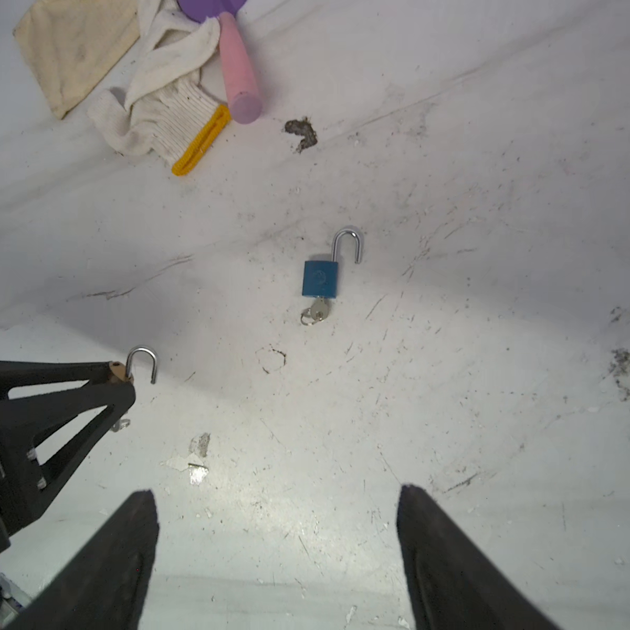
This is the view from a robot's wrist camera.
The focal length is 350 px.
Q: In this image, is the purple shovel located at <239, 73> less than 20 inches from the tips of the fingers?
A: Yes
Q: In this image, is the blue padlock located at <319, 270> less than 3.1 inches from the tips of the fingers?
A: No
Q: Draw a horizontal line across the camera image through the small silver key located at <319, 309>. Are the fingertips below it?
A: Yes
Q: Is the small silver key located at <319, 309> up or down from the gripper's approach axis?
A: Down
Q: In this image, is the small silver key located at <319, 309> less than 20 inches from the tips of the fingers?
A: Yes
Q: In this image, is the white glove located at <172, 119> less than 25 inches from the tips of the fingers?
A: Yes
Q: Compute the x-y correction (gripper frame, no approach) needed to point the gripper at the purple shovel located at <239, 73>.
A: 0.9 inches to the left; 4.5 inches up
